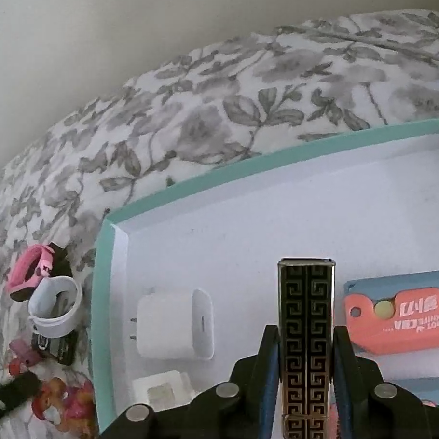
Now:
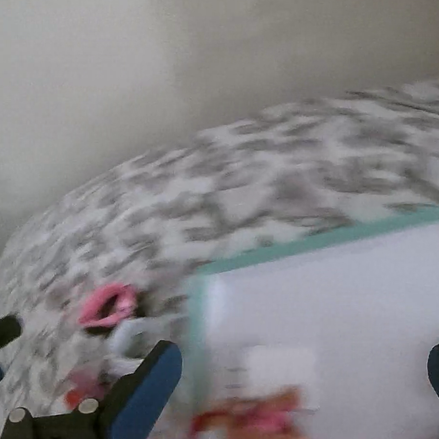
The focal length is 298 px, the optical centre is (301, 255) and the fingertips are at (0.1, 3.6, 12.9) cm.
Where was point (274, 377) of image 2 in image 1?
[159, 326]
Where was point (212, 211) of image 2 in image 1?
[127, 158]
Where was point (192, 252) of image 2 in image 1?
[106, 203]
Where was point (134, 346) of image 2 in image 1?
[54, 306]
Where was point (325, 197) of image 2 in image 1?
[233, 132]
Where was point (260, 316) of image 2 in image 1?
[158, 262]
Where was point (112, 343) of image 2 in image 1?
[29, 304]
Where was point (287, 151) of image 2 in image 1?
[203, 90]
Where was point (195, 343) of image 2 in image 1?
[98, 295]
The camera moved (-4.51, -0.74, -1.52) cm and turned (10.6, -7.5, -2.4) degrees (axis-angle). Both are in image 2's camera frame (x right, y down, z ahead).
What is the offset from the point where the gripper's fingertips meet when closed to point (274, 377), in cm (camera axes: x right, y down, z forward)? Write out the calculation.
Same point in image 1: (159, 326)
Lens distortion: too large to triangulate
Depth ≈ 16.5 cm
Right of the camera ≈ -1.6 cm
Down from the camera ≈ 7.2 cm
From the fingertips = (right, down, depth) − fingertips = (-1.6, 7.2, 16.5) − (0.1, 3.6, 12.9) = (-1.7, 3.6, 3.6) cm
If I closed now, would that point be between the fingertips? no
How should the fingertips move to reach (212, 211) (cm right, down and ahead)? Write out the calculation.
Same point in image 1: (127, 158)
Lens distortion: too large to triangulate
Depth ≈ 30.1 cm
Right of the camera ≈ -9.4 cm
Down from the camera ≈ -4.7 cm
From the fingertips = (right, down, depth) − fingertips = (-9.4, -4.7, 30.1) − (0.1, 3.6, 12.9) = (-9.5, -8.3, 17.2) cm
If I closed now, would that point be between the fingertips? no
